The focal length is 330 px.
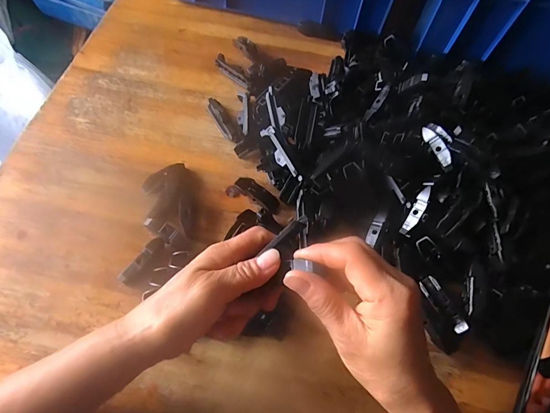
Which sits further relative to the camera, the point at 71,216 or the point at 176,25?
the point at 176,25

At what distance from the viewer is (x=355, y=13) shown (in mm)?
463

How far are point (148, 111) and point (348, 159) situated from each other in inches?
9.91

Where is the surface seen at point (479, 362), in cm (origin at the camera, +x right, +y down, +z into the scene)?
(18.2, 13.9, 29.7)

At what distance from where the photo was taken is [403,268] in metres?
0.32

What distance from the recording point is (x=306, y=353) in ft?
0.95

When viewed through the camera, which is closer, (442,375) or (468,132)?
(442,375)

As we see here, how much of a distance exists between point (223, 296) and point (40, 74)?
495mm

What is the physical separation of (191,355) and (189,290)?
0.351 feet

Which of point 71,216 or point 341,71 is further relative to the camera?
point 341,71

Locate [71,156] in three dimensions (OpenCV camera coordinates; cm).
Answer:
(-23.0, -5.7, 37.1)

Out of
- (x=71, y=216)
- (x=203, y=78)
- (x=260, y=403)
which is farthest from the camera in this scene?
(x=203, y=78)

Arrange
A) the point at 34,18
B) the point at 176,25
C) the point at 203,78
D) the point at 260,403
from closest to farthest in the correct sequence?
the point at 260,403 → the point at 203,78 → the point at 176,25 → the point at 34,18

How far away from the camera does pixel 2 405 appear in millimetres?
205

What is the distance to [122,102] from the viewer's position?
1.366ft

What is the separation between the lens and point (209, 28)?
488 millimetres

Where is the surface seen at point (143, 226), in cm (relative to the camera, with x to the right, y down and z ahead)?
(-13.3, 2.0, 33.1)

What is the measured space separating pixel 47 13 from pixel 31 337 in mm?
1154

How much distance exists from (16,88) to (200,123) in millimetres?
287

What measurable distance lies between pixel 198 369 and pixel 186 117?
11.21 inches

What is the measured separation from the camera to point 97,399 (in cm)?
22.3

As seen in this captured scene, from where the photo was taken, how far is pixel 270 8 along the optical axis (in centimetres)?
49.0

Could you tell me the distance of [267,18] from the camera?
0.50m
